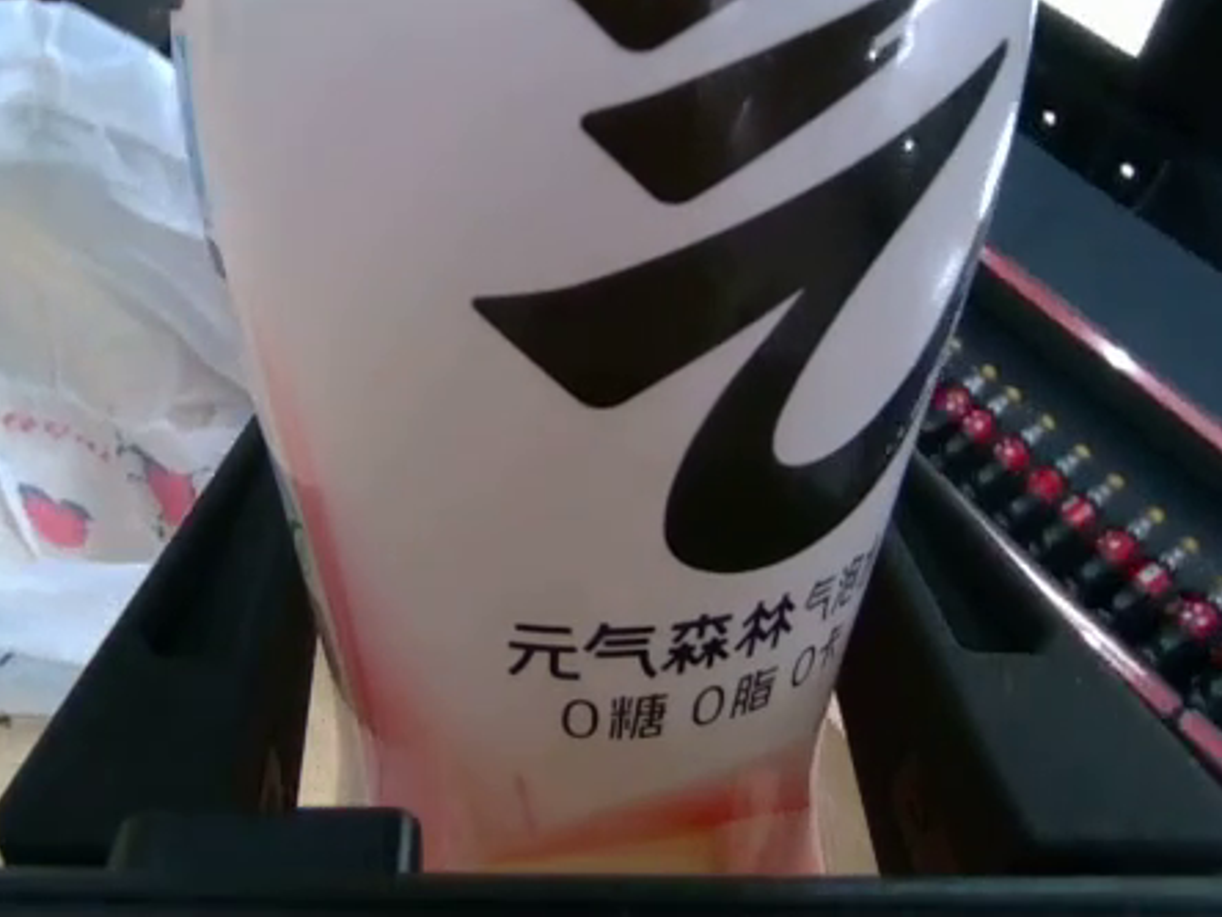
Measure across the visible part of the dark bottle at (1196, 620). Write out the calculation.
True size ≈ 19.9 cm
Opposite edges: (1162, 675), (1221, 583)
Apparent size = √((1221 − 1162)² + (675 − 583)²) = 109 px
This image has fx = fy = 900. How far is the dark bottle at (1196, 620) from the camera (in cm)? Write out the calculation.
Depth = focal length × true size ÷ apparent size = 900 × 19.9 ÷ 109 = 164.3 cm
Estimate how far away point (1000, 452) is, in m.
1.79
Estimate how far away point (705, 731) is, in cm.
7.8
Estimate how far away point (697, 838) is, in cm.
8.6
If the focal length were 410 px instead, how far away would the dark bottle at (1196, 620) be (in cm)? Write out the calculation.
Depth = focal length × true size ÷ apparent size = 410 × 19.9 ÷ 109 = 74.9 cm
